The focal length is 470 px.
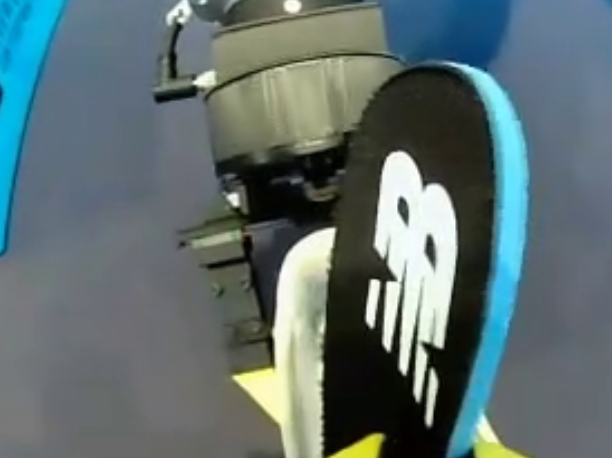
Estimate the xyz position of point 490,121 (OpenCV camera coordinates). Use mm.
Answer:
(34, -21, 84)

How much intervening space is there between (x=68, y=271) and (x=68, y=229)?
3.3 cm

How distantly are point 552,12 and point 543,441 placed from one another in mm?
368

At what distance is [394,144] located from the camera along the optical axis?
11.2cm

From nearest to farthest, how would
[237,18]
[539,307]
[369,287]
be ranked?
[369,287], [237,18], [539,307]

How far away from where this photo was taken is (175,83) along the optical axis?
0.673 ft

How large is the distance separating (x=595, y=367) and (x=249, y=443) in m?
0.21

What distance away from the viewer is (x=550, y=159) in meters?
0.30

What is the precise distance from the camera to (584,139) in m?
0.30

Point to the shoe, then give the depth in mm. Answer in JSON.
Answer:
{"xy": [304, 358], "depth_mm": 174}

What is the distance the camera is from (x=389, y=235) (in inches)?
4.40

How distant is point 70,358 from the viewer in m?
0.28

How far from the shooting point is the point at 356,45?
168 mm

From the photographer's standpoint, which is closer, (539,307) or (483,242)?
(483,242)

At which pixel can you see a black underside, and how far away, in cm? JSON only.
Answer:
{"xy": [423, 249], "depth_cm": 10.0}

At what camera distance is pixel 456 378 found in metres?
0.09

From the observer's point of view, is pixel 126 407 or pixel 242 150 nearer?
pixel 242 150

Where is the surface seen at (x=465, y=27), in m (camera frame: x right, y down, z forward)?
(0.126, -0.173, 0.359)

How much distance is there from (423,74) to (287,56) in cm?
7.8
